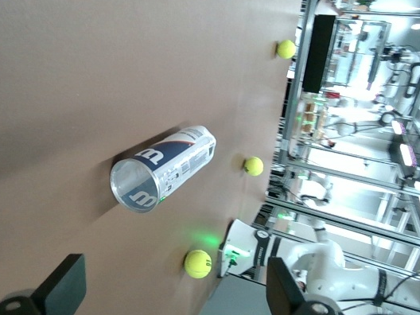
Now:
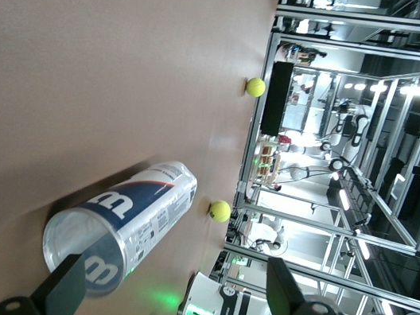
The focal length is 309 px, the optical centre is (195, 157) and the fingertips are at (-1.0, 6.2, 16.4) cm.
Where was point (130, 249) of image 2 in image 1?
[161, 183]
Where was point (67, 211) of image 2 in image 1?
[123, 161]
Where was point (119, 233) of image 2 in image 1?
[154, 173]
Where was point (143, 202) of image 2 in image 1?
[171, 154]
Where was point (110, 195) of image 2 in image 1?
[149, 150]
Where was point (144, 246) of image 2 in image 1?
[172, 183]
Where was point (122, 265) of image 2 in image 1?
[157, 194]
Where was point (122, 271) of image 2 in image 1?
[157, 199]
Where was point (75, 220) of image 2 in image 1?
[129, 167]
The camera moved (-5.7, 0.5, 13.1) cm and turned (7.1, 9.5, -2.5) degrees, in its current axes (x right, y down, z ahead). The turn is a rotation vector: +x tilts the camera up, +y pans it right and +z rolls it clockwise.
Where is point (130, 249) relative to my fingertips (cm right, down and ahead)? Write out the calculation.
Same point in image 1: (161, 183)
Lens distortion: small
Corrected for the turn = (161, 183) rotated by (-7.1, -9.5, 2.5) degrees = (104, 221)
Disparity in y = 221 - 249 = -28 px
Pixels from centre = 221 - 157 = 64 px
Depth = (focal length * move down - pixels from centre * move ahead) / disparity = (309 * 0.5 - 64 * 13.1) / (-28) = (154.5 - 838.4) / (-28) = -683.9 / (-28) = 24.4 cm
Right of the camera = (x - centre x) * depth / focal length = (130 - 195) * 24.4 / 309 = -5.1 cm
Down from the camera = (y - centre y) * depth / focal length = (249 - 157) * 24.4 / 309 = 7.3 cm
Offset = (right, down, depth) - fingertips = (-5.1, 7.3, 24.4) - (-1.0, 6.2, 16.4) = (-4.1, 1.1, 8.0) cm
Between the fingers? no
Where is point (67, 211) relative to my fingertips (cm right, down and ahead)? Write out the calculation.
Same point in image 1: (123, 161)
Lens distortion: small
Corrected for the turn = (123, 161) rotated by (-7.1, -9.5, 2.5) degrees = (64, 196)
Disparity in y = 196 - 211 = -15 px
Pixels from centre = 196 - 157 = 39 px
Depth = (focal length * move down - pixels from centre * move ahead) / disparity = (309 * 0.5 - 39 * 13.1) / (-15) = (154.5 - 510.9) / (-15) = -356.4 / (-15) = 23.8 cm
Right of the camera ~ -10.0 cm
Down from the camera ~ 4.1 cm
Offset = (right, down, depth) - fingertips = (-10.0, 4.1, 23.8) - (-1.0, 6.2, 16.4) = (-9.0, -2.1, 7.4) cm
Between the fingers? no
